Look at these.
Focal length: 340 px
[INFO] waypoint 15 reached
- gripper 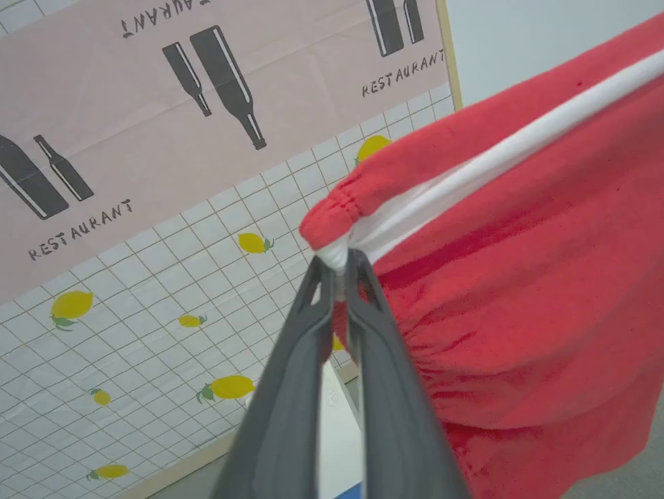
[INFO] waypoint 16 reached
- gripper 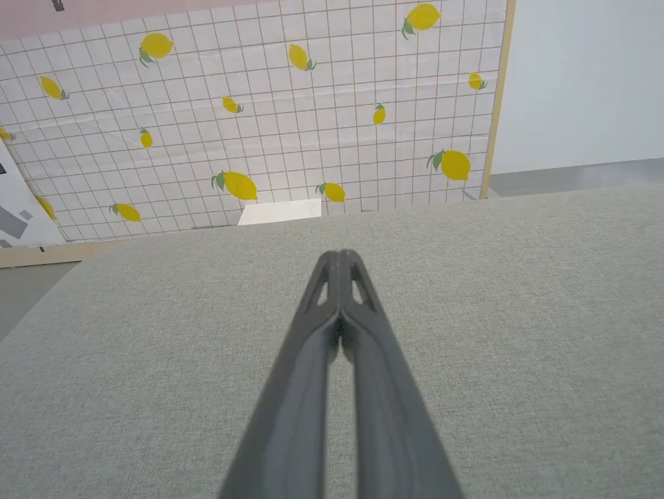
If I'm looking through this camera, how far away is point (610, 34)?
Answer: 35.1 inches
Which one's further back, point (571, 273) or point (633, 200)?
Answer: Point (633, 200)
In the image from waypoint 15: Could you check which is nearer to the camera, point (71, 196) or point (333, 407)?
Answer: Point (71, 196)
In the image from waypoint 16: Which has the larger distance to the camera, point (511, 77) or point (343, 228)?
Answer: Point (511, 77)
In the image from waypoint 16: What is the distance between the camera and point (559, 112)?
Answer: 39.8 inches
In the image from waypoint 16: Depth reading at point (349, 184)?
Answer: 36.7 inches
